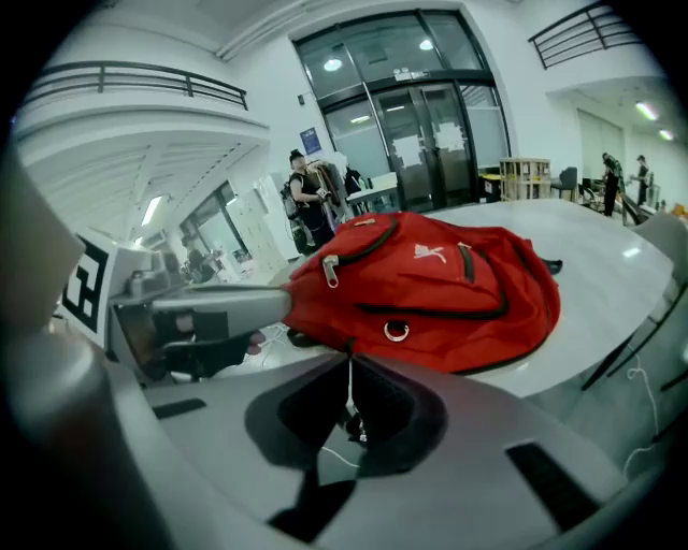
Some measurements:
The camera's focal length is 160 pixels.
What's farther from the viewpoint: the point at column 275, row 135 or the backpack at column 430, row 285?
The point at column 275, row 135

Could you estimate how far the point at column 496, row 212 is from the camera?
Around 0.46m

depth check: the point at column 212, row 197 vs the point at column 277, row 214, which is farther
The point at column 212, row 197

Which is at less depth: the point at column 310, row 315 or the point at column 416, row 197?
The point at column 310, row 315

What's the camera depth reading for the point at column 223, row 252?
Around 3.69m

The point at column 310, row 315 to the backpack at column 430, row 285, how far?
Around 0.18m

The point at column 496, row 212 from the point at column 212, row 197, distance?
Around 5.51m

